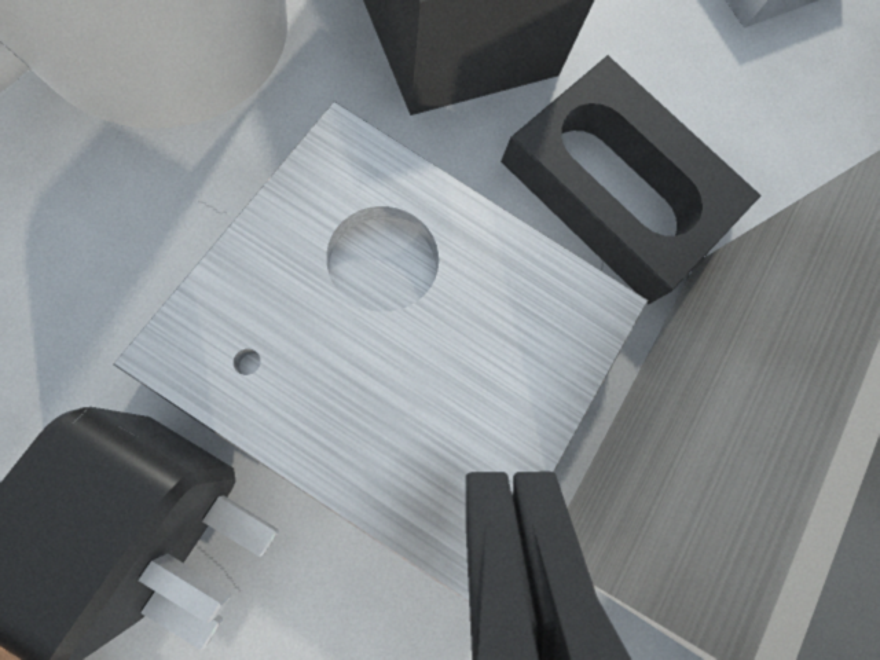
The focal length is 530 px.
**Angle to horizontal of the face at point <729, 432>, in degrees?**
Roughly 90°.

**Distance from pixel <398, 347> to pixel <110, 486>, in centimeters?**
Roughly 6.6 cm.

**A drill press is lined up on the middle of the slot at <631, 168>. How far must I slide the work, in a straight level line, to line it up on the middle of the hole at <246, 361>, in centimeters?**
Roughly 12.1 cm.

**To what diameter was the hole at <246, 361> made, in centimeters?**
Roughly 0.7 cm.

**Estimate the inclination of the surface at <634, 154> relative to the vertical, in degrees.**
Roughly 0°.

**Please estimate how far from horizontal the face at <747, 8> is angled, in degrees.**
Roughly 90°.

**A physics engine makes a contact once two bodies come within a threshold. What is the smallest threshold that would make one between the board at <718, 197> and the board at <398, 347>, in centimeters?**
Roughly 1.0 cm.

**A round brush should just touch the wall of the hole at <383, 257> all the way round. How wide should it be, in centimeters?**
Roughly 2.9 cm.

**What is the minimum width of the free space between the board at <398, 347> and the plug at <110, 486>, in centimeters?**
Roughly 0.6 cm.

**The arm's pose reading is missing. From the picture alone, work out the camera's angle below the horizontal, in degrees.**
Roughly 75°.

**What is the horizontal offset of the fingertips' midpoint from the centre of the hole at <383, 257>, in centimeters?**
Roughly 6.2 cm.

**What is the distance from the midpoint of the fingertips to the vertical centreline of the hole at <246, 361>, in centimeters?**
Roughly 6.3 cm.

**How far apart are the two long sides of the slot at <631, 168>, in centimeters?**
Roughly 2.3 cm.

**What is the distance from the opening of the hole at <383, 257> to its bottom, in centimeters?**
Roughly 0.8 cm.

